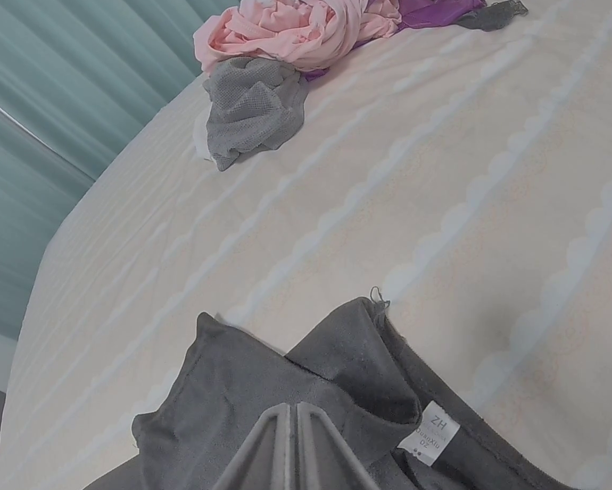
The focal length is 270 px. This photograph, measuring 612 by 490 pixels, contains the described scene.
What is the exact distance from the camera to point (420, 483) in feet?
0.322

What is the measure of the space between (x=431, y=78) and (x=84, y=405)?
22.28 inches

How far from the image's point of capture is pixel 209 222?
0.305 metres

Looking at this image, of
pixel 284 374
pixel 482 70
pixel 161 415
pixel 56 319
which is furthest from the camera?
pixel 56 319

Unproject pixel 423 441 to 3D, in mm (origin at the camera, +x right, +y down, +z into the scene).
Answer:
(61, 98, 114)

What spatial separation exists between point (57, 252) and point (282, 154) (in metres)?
1.027

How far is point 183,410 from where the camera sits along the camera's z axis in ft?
0.608

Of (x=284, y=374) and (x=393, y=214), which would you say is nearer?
(x=284, y=374)

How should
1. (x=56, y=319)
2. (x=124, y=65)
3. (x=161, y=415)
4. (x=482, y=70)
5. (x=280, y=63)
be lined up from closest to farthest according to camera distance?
(x=161, y=415)
(x=482, y=70)
(x=280, y=63)
(x=56, y=319)
(x=124, y=65)

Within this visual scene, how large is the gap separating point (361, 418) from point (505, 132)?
0.737 feet

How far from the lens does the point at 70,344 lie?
1.159 ft

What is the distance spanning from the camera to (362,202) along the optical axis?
0.215 metres

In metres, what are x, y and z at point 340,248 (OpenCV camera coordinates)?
(0.026, 0.003, 0.202)

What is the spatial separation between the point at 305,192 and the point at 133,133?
1.441 meters

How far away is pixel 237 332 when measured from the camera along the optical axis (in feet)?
0.658

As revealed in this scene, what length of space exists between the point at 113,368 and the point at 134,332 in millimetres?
56

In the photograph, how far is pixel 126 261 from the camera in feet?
1.235

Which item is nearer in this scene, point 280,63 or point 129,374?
point 129,374

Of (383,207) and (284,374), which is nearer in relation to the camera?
(284,374)

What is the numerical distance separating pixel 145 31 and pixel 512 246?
1.572 metres

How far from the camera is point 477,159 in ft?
0.605

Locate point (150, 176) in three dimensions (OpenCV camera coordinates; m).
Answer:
(-0.330, -0.153, 0.534)

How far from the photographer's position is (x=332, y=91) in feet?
1.104
